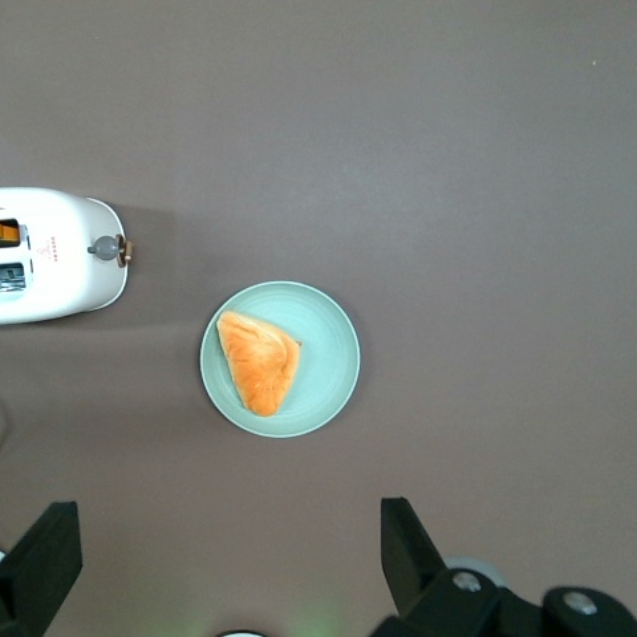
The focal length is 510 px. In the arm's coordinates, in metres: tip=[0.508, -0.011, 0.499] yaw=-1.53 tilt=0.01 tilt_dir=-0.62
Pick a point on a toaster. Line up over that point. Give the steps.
Toaster: at (65, 268)
Where the gripper would land: (259, 314)
Offset right in the picture: about -0.181 m
Offset up in the picture: about 0.065 m
Picture right, in the arm's axes = (cos(yaw), sin(yaw)) = (cos(-1.53), sin(-1.53)) = (0.041, -0.999)
Picture up, in the arm's axes = (-sin(yaw), cos(yaw)) = (0.999, 0.041)
Move = offset right * picture right + offset up * picture up = -0.181 * (0.041, -0.999) + 0.065 * (0.999, 0.041) = (0.058, 0.183) m
Target = tip + move = (0.508, -0.011) + (0.058, 0.183) = (0.566, 0.172) m
Distance to move = sqrt(0.058^2 + 0.183^2) = 0.192 m
Lined up to begin with (within 0.02 m)? 0.192 >= 0.02, so no
